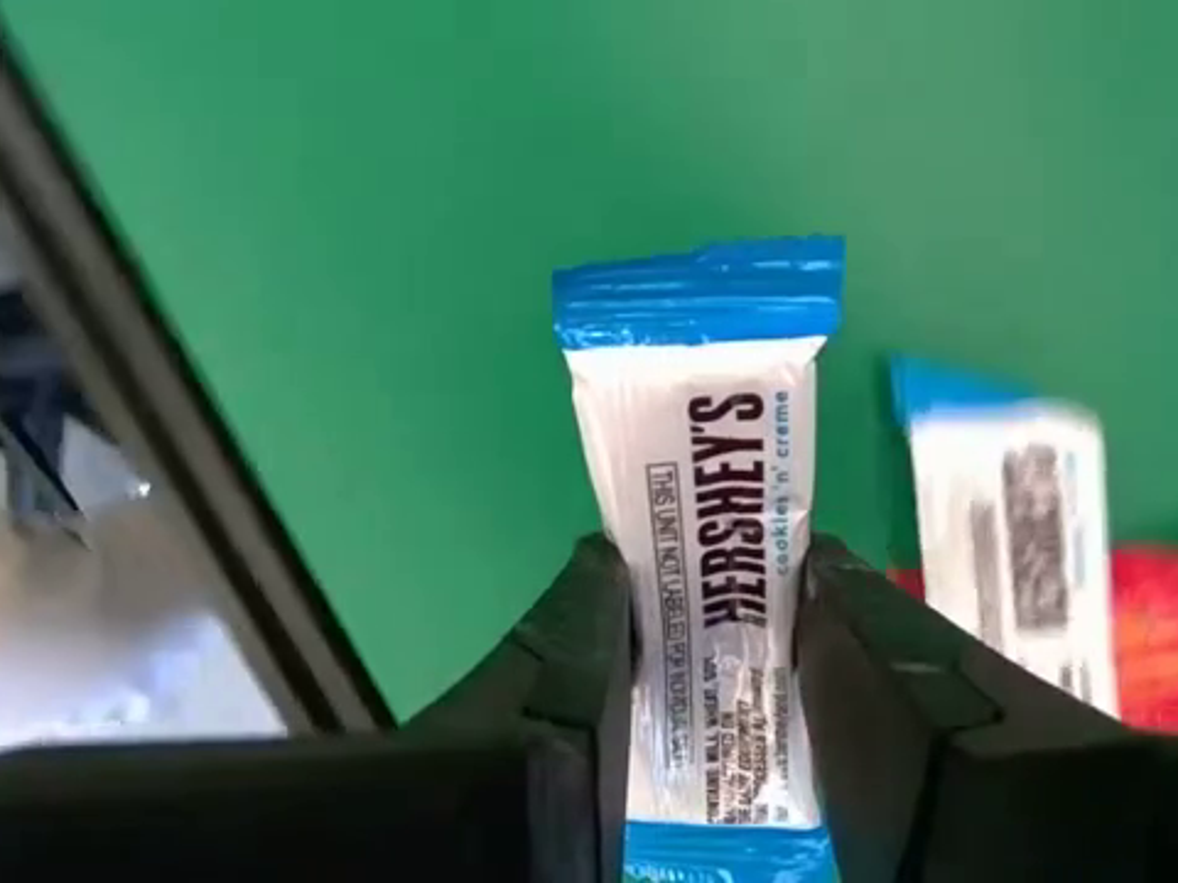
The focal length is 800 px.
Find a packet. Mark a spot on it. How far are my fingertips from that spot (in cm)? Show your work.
Where the fingertips would meet: pixel (723, 574), depth ≈ 10.9 cm
Packet: pixel (690, 329), depth ≈ 8.9 cm
Ahead = object depth - fingertip depth = 8.9 - 10.9 = -2.0 cm
Right of the fingertips ≈ -0.6 cm
Down from the fingertips ≈ -3.1 cm
Straight-line distance = sqrt(ahead^2 + right^2 + down^2) = sqrt((-2.0)^2 + (-0.6)^2 + (-3.1)^2) = 3.7 cm
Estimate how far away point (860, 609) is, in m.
0.082
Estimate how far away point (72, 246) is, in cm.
15.4
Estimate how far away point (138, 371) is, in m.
0.157
